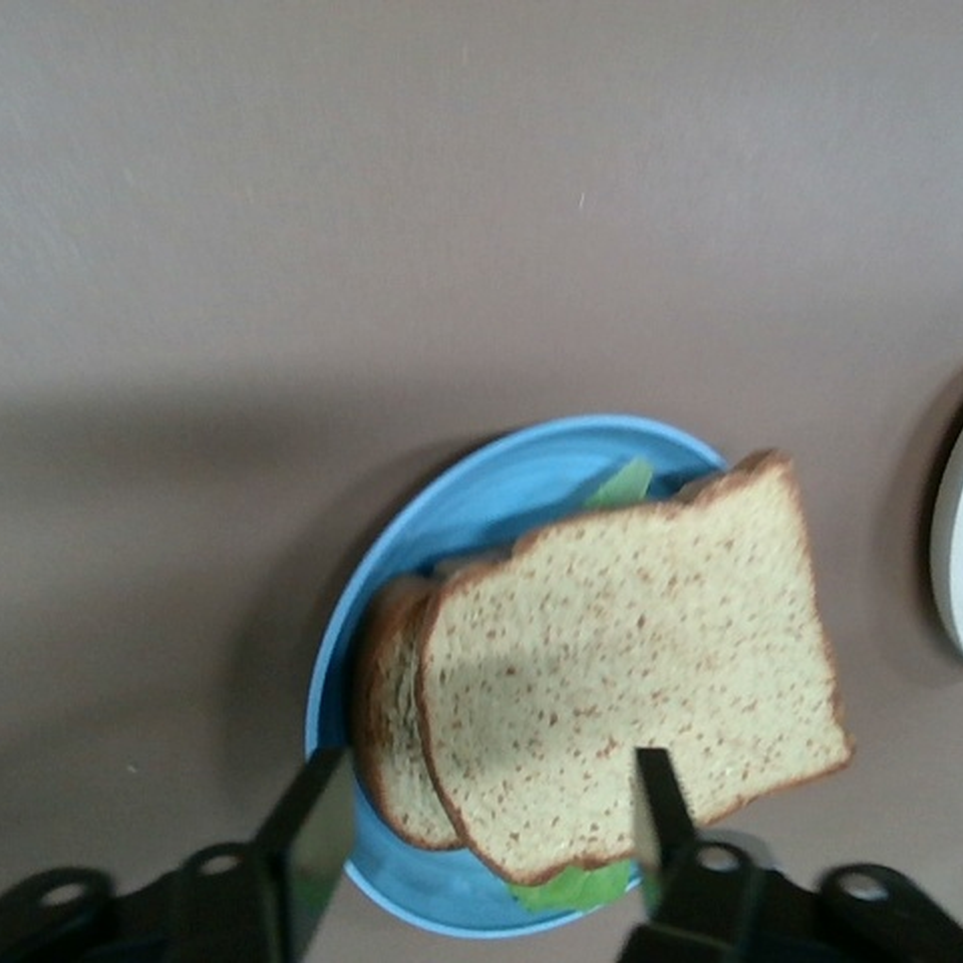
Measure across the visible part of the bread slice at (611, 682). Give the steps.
Actual size ≈ 13.7 cm
Edge pixels: (424, 743), (818, 616)
Size in the image = √((818 - 424)² + (743 - 616)²) = 414 px
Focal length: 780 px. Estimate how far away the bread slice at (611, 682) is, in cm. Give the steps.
Distance = focal length · actual size / size in the image = 780 · 13.7 / 414 = 25.8 cm
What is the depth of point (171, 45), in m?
0.20
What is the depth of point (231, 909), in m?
0.10
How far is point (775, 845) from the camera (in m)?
0.41
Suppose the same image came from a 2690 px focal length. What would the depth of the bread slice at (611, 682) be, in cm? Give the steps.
Distance = focal length · actual size / size in the image = 2690 · 13.7 / 414 = 89.0 cm
